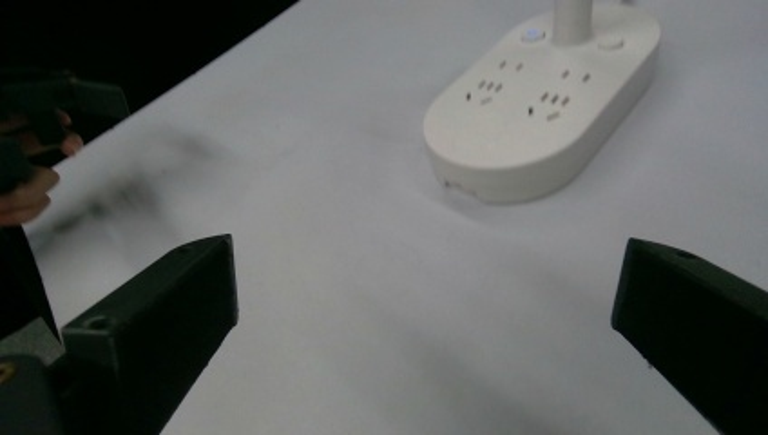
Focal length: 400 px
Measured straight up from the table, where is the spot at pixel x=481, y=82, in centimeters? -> It's 3.0 cm up.
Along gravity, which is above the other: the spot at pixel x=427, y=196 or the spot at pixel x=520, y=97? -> It's the spot at pixel x=520, y=97.
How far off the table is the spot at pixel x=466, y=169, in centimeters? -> Its height is 2.7 cm.
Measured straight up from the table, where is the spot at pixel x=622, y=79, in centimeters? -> Its height is 2.9 cm.
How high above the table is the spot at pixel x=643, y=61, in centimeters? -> It's 2.7 cm up.
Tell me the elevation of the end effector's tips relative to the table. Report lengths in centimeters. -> I'd estimate 9.1 cm.
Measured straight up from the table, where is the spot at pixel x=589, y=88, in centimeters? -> It's 2.9 cm up.
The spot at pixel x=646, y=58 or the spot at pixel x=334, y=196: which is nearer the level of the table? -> It's the spot at pixel x=334, y=196.
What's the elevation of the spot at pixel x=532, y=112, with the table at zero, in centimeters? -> Its height is 2.9 cm.
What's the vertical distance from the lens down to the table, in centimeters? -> The camera is at 17.8 cm.
